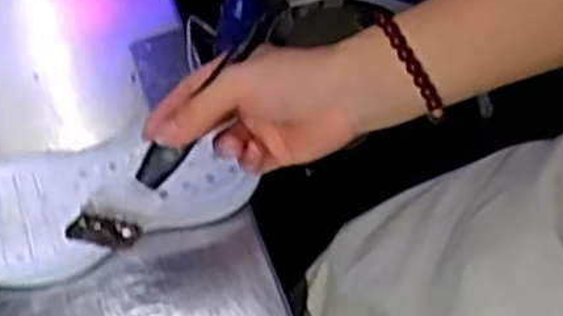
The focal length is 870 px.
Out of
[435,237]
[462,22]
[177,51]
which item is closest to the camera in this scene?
[462,22]

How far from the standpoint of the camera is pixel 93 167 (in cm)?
59.9

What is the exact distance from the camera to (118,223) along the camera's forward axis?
495mm

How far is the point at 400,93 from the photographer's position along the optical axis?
454 mm

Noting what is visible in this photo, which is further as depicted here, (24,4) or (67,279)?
(24,4)

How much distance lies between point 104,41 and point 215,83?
0.817ft

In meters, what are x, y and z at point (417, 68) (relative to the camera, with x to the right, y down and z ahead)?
(0.070, -0.046, 0.448)

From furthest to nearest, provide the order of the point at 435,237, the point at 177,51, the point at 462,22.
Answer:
1. the point at 177,51
2. the point at 435,237
3. the point at 462,22

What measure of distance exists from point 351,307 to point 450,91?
0.636 ft

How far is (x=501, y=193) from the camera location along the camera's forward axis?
1.631 ft

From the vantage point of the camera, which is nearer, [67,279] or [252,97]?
[252,97]

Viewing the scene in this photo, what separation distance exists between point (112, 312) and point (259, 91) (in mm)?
206

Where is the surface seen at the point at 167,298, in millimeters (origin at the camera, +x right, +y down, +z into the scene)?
(-76, 93, 580)

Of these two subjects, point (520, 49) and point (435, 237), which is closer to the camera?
point (520, 49)

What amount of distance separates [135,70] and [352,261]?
21.4cm

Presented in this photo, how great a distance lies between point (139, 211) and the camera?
495 mm

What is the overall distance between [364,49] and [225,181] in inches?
6.41

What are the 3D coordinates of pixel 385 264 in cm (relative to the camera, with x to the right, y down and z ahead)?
(6.8, 7.0, 57.3)

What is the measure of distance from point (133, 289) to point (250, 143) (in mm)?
157

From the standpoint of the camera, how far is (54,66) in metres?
0.678

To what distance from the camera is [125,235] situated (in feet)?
1.628

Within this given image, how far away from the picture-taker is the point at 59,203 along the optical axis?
1.966 ft

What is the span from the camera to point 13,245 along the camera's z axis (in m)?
0.579
